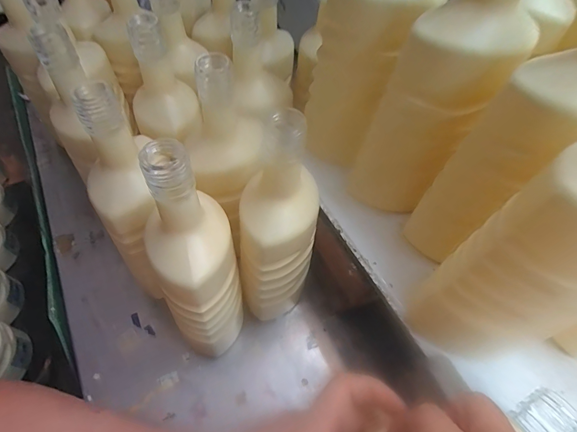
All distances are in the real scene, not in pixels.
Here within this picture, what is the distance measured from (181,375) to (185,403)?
0.093 ft

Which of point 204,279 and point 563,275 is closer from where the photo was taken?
point 563,275

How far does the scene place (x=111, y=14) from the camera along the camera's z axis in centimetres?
43.5

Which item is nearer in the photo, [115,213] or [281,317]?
[115,213]

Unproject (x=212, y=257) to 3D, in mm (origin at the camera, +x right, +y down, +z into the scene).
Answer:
(-58, 31, 259)

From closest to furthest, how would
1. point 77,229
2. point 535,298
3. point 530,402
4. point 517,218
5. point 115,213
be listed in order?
1. point 517,218
2. point 535,298
3. point 530,402
4. point 115,213
5. point 77,229

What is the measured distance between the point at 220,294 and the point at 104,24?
1.264 feet

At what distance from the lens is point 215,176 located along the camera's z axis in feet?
1.098

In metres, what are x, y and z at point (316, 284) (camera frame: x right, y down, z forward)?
(0.034, 0.086, 0.429)

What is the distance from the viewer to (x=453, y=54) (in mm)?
232

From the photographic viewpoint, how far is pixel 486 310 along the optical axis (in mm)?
230

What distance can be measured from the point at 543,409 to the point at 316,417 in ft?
0.470

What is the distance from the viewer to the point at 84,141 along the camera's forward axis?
0.333m

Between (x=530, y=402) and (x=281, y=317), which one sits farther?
(x=281, y=317)

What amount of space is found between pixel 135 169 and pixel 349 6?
224mm

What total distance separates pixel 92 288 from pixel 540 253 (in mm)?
442

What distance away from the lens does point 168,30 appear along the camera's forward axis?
0.395 meters

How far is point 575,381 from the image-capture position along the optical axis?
27.3cm

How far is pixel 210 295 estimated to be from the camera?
0.275m

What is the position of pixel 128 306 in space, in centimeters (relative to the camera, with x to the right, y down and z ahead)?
(-19.2, 10.9, 40.6)

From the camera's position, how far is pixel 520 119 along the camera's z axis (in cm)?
22.6

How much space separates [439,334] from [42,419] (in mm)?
297

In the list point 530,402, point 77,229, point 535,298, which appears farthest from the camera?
point 77,229
